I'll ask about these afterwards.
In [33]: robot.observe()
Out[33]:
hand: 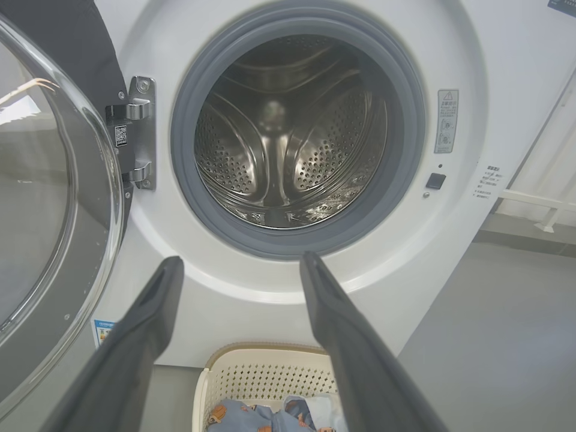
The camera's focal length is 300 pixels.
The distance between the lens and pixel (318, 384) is 0.54 metres.
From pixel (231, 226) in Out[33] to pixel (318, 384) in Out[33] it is 0.34 metres.
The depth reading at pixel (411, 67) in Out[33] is 0.34 metres.
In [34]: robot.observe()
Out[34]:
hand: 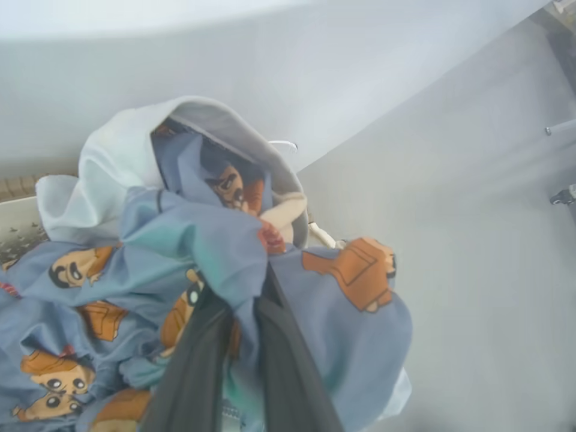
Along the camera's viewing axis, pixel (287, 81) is 0.16 metres out.
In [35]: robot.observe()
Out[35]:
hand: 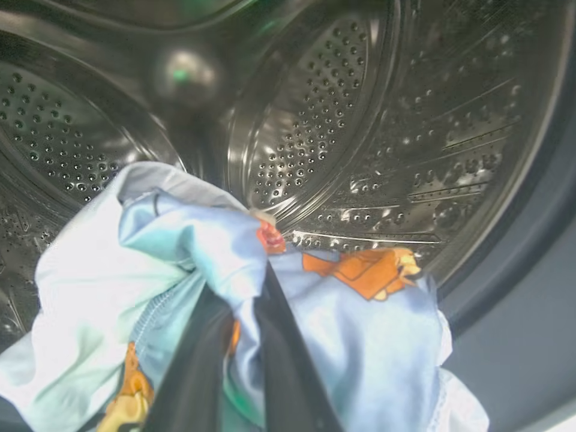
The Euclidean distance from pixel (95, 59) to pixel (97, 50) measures 0.01 metres.
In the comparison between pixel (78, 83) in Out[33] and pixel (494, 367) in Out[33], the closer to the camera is pixel (78, 83) in Out[33].
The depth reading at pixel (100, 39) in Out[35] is 0.22 metres.
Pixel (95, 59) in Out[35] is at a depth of 0.24 metres.
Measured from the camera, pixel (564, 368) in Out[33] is 0.81 metres away.
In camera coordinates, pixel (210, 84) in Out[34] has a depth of 0.14 metres.
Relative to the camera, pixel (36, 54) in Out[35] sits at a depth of 0.21 metres.
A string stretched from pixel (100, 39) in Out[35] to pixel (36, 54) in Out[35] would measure 0.06 metres.
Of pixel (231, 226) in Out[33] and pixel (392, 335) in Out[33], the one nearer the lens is pixel (231, 226) in Out[33].
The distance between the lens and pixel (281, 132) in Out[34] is 0.22 metres.
